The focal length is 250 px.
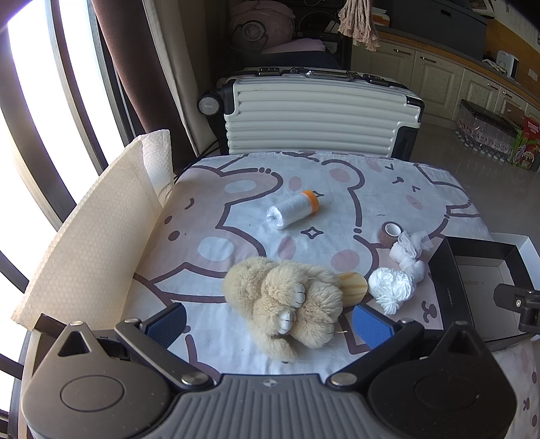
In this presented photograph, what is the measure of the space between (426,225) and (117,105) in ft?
2.35

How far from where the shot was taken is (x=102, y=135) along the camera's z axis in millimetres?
424

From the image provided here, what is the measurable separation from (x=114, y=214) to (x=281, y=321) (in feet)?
1.02

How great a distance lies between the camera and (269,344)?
0.922ft

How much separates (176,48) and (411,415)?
0.57 metres

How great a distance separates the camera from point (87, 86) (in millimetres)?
341

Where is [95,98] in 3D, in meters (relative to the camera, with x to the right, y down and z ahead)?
(-0.380, -0.326, 0.380)

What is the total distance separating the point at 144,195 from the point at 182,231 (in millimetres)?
110

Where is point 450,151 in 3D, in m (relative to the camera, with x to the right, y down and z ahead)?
(0.936, -0.496, 0.986)

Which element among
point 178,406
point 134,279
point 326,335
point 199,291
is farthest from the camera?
point 134,279

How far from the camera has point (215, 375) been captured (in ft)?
0.93

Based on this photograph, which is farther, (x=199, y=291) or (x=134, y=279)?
(x=134, y=279)

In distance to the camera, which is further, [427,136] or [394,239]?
[427,136]

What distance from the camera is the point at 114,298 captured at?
0.35 meters

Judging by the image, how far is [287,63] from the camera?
23.08 inches

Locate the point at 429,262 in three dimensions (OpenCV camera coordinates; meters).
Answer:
(0.271, 0.026, 0.366)

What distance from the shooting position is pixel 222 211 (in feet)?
1.54

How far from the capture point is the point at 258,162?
21.84 inches

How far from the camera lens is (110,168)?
0.36 metres

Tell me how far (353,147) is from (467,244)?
1.181 feet

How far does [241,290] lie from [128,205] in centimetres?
26.6

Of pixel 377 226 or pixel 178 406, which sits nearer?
pixel 178 406

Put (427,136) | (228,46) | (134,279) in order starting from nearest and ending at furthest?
(134,279) → (228,46) → (427,136)
